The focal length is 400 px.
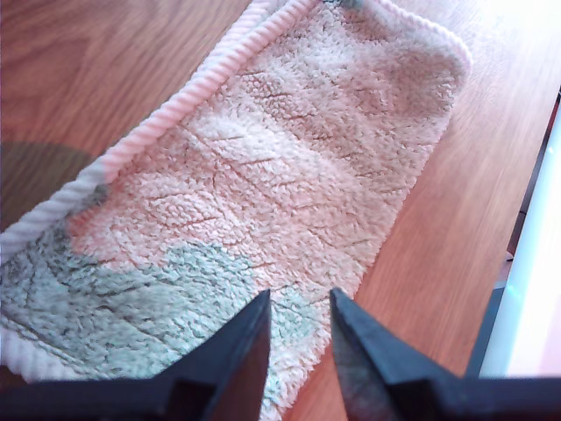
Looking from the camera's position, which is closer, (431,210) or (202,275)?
(202,275)

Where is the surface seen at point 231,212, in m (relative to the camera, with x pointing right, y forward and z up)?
(-0.028, 0.201, 0.001)

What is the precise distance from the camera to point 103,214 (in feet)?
0.566

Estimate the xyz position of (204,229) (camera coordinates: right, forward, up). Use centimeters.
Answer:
(-4.0, 19.3, -0.7)

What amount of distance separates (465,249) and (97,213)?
22.1 centimetres

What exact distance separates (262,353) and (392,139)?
0.605 feet

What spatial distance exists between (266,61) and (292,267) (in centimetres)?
12.0

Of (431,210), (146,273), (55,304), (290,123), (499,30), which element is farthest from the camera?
(499,30)

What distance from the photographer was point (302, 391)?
0.196m

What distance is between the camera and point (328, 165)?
22.9 cm

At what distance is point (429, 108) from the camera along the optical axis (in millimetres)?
277

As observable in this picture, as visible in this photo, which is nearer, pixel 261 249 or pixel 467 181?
pixel 261 249

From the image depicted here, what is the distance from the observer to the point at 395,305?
22.9 cm

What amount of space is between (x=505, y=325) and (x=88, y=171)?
0.282 metres

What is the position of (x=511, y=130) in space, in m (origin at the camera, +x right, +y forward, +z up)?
(0.176, 0.312, 0.067)

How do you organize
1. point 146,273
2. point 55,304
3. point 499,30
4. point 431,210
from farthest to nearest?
point 499,30 → point 431,210 → point 146,273 → point 55,304

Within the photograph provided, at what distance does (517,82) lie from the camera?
0.331 metres

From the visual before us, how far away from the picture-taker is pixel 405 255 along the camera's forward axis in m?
0.241

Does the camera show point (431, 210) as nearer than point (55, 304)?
No

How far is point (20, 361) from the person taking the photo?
142 millimetres

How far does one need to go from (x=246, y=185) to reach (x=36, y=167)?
9.4 centimetres

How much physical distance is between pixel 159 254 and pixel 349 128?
0.136m

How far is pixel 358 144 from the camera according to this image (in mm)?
244
